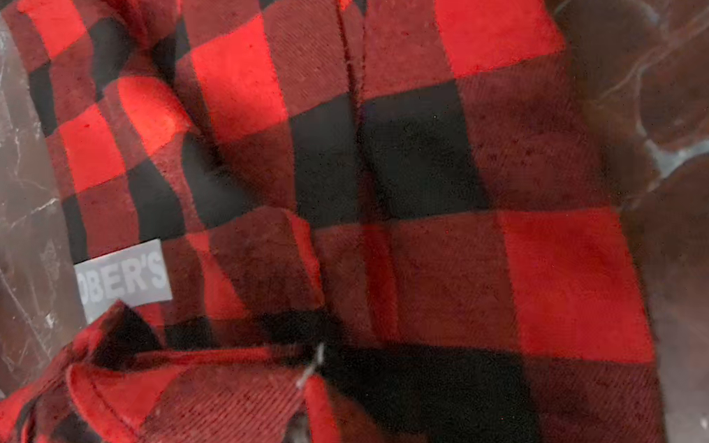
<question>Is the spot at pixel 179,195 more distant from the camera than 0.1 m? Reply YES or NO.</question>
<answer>YES.</answer>
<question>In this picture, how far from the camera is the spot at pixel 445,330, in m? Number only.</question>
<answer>0.152</answer>
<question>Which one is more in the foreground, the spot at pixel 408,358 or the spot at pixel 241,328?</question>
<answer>spot at pixel 408,358</answer>
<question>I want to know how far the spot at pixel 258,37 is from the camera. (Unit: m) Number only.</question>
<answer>0.165</answer>
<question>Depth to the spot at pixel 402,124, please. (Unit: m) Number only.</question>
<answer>0.144</answer>
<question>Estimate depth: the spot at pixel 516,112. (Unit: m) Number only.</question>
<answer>0.128</answer>
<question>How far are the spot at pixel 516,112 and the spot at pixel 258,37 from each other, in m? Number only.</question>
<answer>0.093</answer>
